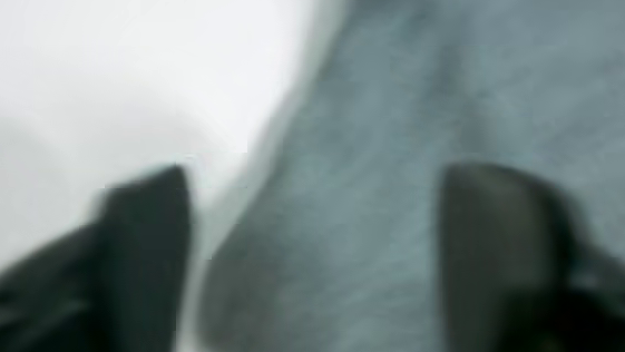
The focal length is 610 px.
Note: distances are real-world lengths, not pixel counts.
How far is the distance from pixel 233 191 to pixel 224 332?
41 mm

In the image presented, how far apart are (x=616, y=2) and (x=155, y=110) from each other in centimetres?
15.0

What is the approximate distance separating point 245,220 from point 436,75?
0.073 meters

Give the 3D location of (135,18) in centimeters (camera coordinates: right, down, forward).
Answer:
(-5.2, -4.6, 18.7)

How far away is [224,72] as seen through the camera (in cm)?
18.6

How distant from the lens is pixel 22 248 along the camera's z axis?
0.170 meters

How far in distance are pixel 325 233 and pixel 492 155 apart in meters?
0.057

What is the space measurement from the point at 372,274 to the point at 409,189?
0.090 feet

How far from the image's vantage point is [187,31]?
188 millimetres

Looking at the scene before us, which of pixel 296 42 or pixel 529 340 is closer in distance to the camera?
pixel 529 340

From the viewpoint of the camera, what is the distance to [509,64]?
192 mm

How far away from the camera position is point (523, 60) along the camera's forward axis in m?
0.193

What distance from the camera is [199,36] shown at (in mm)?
187

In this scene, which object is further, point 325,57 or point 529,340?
point 325,57

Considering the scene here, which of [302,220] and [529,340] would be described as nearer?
[529,340]

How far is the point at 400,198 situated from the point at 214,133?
0.190ft

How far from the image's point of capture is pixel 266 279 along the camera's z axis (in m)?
0.169

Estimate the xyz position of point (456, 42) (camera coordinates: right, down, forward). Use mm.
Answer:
(45, -41, 192)

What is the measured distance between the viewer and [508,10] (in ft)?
0.643

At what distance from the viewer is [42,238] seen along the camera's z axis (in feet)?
0.560

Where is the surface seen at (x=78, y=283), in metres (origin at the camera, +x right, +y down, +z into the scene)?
(-0.031, 0.014, 0.080)
